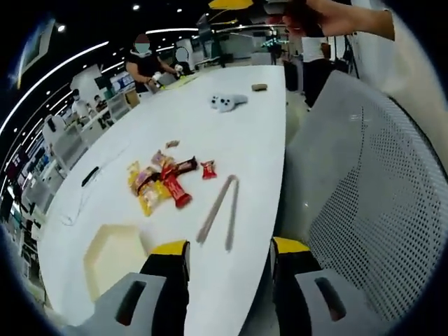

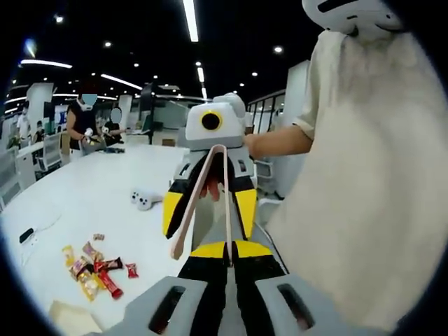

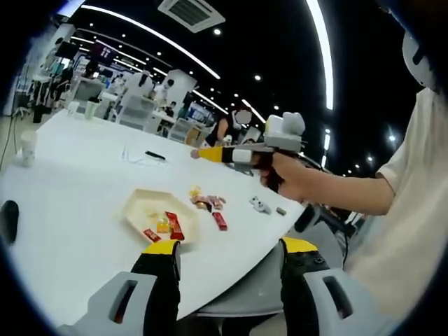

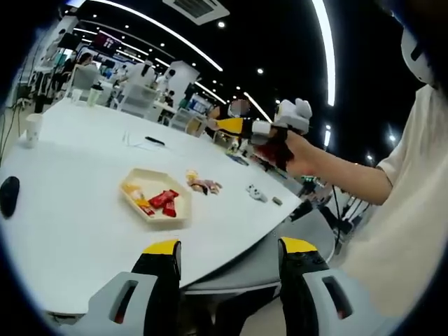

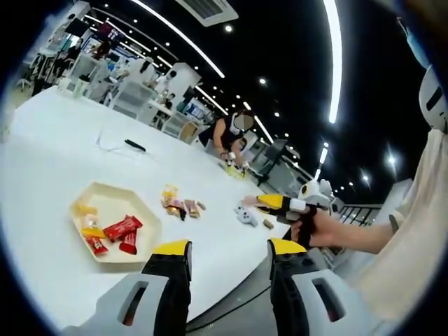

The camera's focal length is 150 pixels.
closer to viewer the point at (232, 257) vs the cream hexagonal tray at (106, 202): cream hexagonal tray at (106, 202)
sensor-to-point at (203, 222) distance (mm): 491
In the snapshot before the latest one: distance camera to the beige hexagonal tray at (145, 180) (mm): 403
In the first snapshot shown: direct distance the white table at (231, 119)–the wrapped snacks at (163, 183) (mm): 301
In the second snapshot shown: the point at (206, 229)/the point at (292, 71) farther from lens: point at (292, 71)
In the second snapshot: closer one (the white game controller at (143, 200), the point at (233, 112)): point at (233, 112)
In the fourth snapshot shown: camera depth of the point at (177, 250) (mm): 97
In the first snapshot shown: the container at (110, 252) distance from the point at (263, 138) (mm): 455
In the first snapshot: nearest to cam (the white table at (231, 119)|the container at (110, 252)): container
